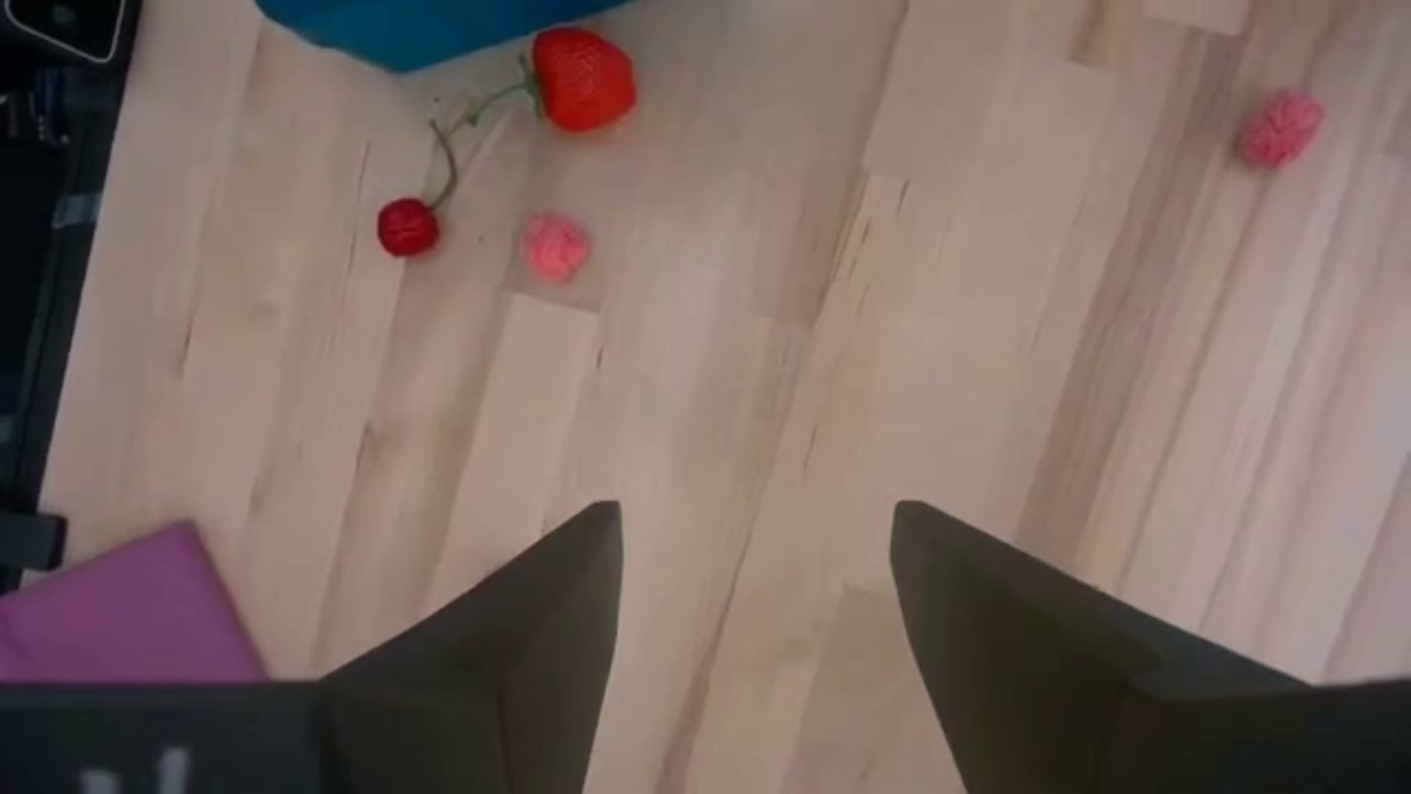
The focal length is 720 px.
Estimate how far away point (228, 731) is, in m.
0.034
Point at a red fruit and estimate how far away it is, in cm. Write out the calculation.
Location: (580, 62)
Edge pixels: (539, 87), (631, 64)
Span in the image = sqrt((631 - 539)^2 + (87 - 64)^2) = 95 px
Real span: about 3.9 cm
Distance from the camera = focal length * real span / span in the image = 720 * 3.9 / 95 = 29.6 cm
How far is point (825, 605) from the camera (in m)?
0.330
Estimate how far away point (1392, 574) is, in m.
0.312
